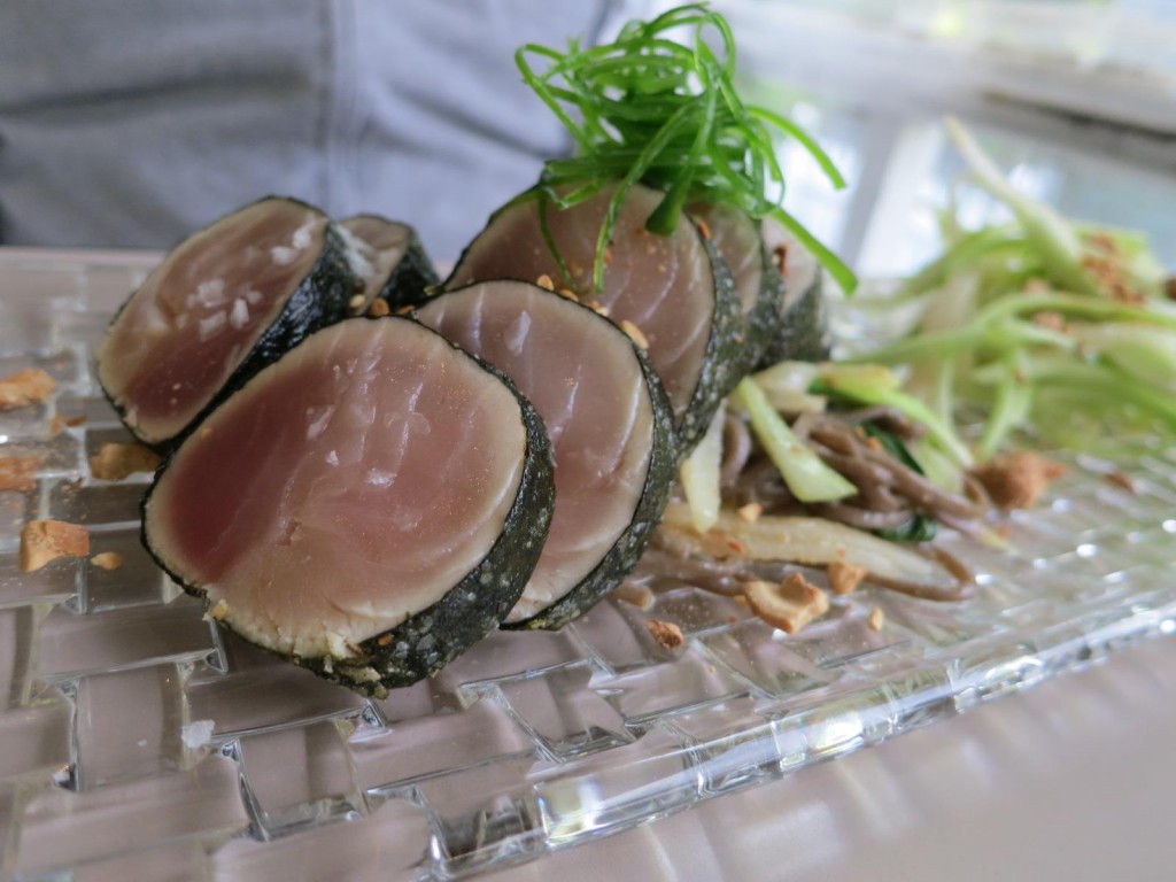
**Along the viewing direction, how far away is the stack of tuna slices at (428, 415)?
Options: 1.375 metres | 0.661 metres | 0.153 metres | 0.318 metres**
0.153 metres

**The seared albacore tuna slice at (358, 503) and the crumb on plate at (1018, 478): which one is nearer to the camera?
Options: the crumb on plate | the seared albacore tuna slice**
the seared albacore tuna slice

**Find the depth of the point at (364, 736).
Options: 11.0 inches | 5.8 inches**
5.8 inches

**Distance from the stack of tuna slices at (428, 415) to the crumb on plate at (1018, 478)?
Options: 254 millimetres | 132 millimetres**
132 millimetres

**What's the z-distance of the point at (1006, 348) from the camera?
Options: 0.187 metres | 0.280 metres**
0.280 metres

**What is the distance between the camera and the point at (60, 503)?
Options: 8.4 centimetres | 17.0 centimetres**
17.0 centimetres

